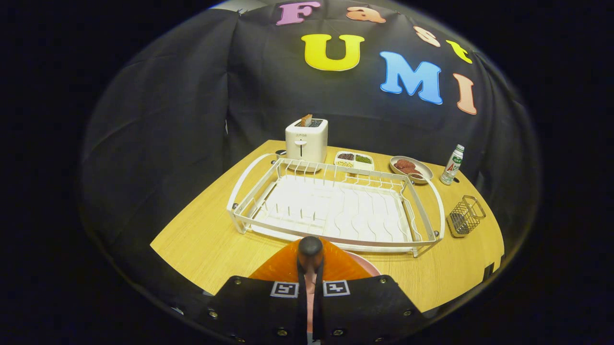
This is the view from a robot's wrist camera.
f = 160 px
* **sensor-to-brown bread slice at x=307, y=120 distance:** 52 cm
* **the ribbed white drip tray at x=336, y=211 depth (from camera):** 37 cm
* **nearer item, the point at x=314, y=79 vs the light wood-grain tabletop at x=201, y=240:** the light wood-grain tabletop at x=201, y=240
* **more distant of the point at x=343, y=257 / the point at x=194, y=142:** the point at x=194, y=142
* **the ribbed white drip tray at x=336, y=211 / the brown bread slice at x=307, y=120 distance:** 36 cm
* **distant one of the point at x=191, y=112, the point at x=389, y=218:** the point at x=191, y=112
* **the point at x=290, y=81 depth estimate:** 64 cm
